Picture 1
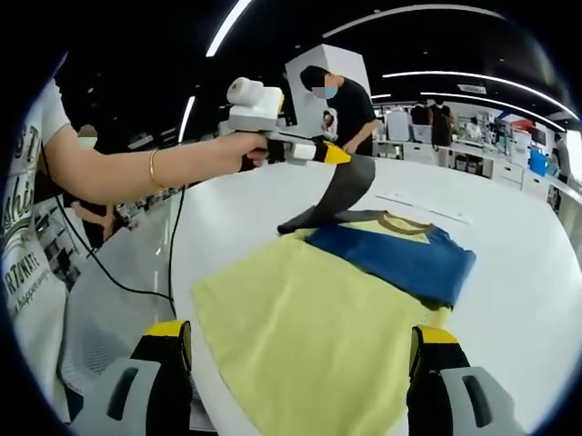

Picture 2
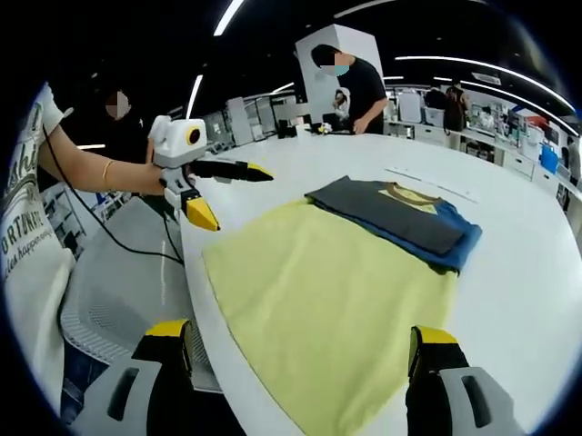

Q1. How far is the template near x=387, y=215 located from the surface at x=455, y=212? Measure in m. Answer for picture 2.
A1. 0.150 metres

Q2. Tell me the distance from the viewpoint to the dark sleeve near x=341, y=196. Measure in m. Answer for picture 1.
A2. 0.350 metres

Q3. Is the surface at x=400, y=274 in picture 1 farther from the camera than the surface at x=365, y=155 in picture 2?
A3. no

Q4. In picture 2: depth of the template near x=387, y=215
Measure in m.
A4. 0.316 metres

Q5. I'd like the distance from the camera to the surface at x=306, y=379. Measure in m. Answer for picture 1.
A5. 0.156 metres

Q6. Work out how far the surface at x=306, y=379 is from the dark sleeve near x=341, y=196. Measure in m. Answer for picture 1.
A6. 0.304 metres

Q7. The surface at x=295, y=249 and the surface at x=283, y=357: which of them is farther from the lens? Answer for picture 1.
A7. the surface at x=295, y=249

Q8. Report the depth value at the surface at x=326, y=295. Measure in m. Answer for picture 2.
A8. 0.213 metres

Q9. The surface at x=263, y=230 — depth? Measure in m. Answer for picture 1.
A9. 0.467 metres

